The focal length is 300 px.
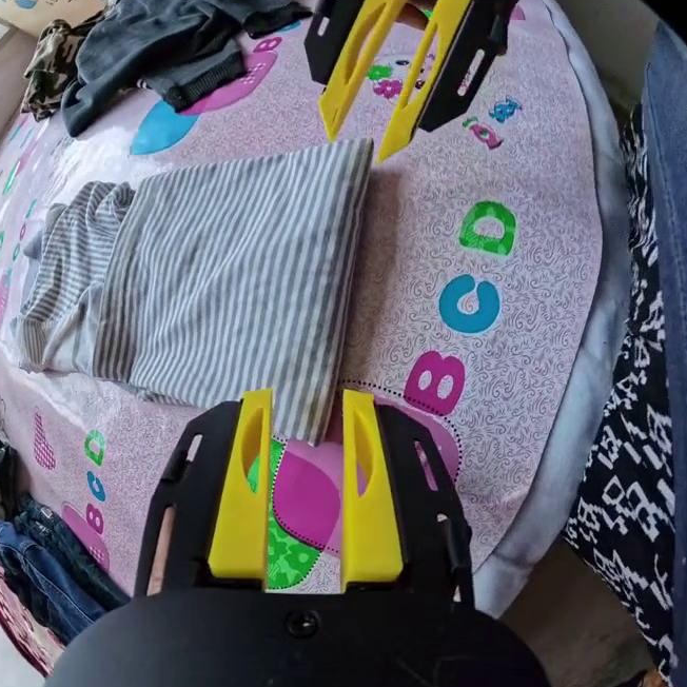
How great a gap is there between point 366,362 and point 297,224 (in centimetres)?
12.6

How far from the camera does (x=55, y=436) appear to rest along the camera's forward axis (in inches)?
11.47

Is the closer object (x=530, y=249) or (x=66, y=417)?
(x=530, y=249)

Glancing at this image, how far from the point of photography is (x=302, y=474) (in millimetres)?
222

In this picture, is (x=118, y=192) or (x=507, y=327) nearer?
(x=507, y=327)

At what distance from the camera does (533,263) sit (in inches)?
8.21

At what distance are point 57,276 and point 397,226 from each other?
422 millimetres

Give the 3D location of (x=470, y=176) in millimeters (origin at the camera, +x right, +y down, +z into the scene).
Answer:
(110, -143, 227)

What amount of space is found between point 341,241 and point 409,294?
0.211 ft

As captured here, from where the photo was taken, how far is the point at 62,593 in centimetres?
17.9

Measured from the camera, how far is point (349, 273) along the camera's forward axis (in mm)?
227

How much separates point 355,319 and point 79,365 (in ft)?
1.051

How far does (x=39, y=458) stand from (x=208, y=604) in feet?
1.874

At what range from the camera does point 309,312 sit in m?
0.225

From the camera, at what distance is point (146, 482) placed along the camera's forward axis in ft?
0.800

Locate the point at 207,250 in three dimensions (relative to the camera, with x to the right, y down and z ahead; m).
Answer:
(-0.125, -0.093, 0.259)

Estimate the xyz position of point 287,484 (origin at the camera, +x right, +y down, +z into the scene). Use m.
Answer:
(-0.045, 0.115, 0.224)

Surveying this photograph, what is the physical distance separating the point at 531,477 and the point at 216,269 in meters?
0.311

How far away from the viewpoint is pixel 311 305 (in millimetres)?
225

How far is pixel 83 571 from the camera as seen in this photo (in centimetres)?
23.5
